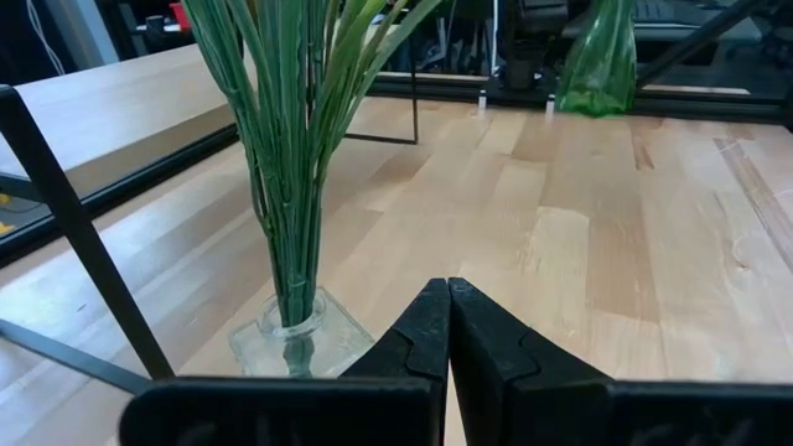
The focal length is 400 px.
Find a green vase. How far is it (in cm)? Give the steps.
Pixel: (599, 73)
Edges: (570, 51), (636, 62)
Apparent size = sqrt((636 - 570)**2 + (62 - 51)**2) = 67 px
Physical size ~ 9.4 cm
Distance = focal length * physical size / apparent size = 400 * 9.4 / 67 = 56.1 cm
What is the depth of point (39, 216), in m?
0.395
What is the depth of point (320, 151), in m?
0.141
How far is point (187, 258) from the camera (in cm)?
36.0
